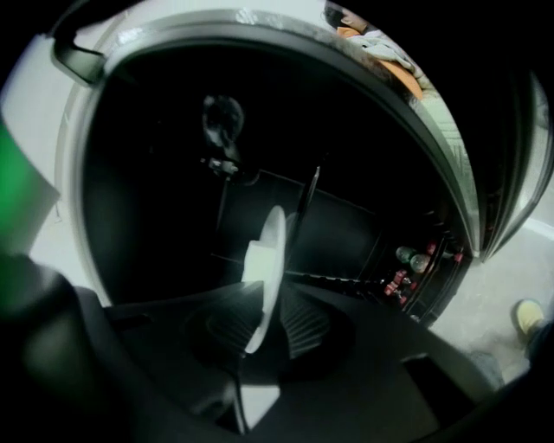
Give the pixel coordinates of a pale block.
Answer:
(255, 260)

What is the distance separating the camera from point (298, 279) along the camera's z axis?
422mm

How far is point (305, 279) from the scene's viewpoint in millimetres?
432
